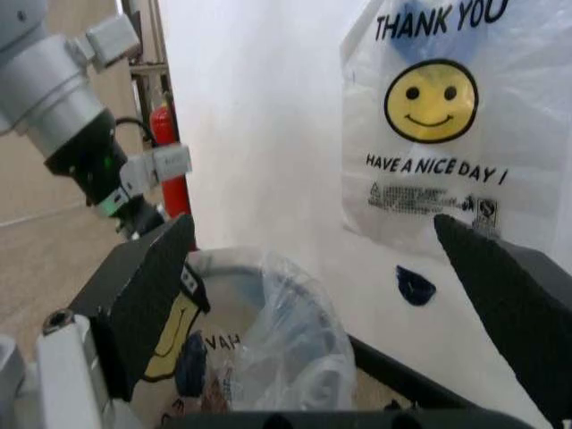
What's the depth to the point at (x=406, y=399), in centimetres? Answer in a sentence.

The depth of the point at (x=406, y=399) is 54.9 cm.

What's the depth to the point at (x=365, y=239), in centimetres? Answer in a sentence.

The depth of the point at (x=365, y=239) is 54.7 cm.

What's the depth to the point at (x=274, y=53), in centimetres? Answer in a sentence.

The depth of the point at (x=274, y=53) is 59.9 cm.

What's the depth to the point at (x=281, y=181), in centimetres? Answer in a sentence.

The depth of the point at (x=281, y=181) is 67.4 cm.

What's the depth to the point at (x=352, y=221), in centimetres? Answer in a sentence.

The depth of the point at (x=352, y=221) is 55.3 cm.

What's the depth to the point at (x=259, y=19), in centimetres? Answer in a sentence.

The depth of the point at (x=259, y=19) is 60.8 cm.

